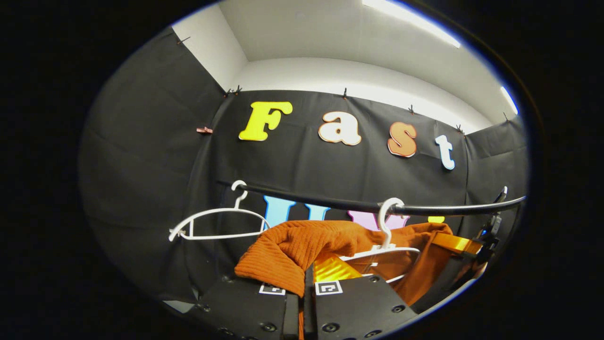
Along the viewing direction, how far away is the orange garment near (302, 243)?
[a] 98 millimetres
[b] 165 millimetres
[a] 98 millimetres

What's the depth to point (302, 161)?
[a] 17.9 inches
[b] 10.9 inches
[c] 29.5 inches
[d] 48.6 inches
[c] 29.5 inches

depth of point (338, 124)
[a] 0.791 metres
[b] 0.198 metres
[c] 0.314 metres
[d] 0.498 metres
[a] 0.791 metres

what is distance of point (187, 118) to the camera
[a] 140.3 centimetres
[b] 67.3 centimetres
[b] 67.3 centimetres

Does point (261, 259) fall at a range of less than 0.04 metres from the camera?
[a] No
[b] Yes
[a] No

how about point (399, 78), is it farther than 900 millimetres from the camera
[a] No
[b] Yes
[b] Yes

